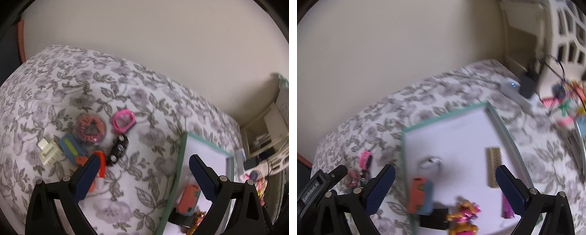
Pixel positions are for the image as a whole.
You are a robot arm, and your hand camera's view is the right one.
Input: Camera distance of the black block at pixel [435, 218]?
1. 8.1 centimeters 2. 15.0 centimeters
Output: 2
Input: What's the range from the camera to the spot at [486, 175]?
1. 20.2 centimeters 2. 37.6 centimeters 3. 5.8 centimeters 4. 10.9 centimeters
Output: 1
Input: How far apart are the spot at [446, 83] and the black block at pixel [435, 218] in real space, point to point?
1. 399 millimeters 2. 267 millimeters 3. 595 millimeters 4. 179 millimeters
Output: 1
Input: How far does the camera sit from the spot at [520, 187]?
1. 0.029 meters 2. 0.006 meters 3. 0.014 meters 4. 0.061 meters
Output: 4
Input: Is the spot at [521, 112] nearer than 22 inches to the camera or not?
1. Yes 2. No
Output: 1
